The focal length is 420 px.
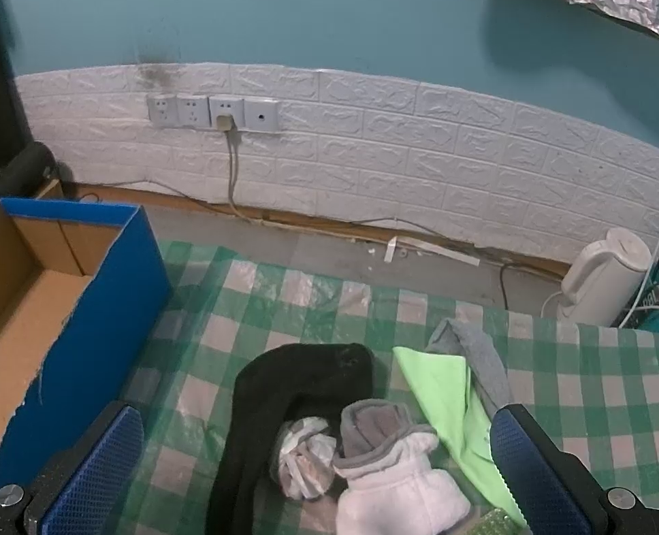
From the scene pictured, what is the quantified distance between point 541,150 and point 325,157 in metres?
0.473

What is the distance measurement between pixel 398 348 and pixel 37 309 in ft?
1.341

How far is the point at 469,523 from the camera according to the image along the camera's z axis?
28.8 cm

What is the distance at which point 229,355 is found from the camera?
37.2 centimetres

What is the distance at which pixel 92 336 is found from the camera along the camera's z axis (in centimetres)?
29.6

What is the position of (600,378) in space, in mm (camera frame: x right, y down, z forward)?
(295, 115, 377)

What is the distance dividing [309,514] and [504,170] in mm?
784

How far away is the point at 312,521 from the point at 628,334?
40.0 cm

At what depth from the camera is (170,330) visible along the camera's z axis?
1.264 feet

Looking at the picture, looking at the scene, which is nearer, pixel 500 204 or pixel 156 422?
pixel 156 422

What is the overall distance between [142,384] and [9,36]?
1.132m

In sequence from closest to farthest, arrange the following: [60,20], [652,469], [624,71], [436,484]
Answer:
[436,484], [652,469], [624,71], [60,20]

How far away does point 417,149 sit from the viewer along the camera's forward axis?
857 millimetres

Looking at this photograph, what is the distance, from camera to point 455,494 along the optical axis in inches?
10.33

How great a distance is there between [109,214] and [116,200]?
0.883 m

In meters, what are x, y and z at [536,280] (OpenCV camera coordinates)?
(0.521, 0.028, 0.973)

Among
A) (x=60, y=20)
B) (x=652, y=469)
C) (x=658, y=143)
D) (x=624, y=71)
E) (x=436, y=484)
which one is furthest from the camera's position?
(x=60, y=20)

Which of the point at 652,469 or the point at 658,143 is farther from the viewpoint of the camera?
the point at 658,143

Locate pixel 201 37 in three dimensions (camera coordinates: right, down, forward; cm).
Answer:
(-26.5, -48.9, 76.6)

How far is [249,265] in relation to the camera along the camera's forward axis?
1.430 ft

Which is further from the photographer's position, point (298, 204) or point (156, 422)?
point (298, 204)

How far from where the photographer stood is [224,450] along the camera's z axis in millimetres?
307

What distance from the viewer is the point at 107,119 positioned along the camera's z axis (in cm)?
95.4
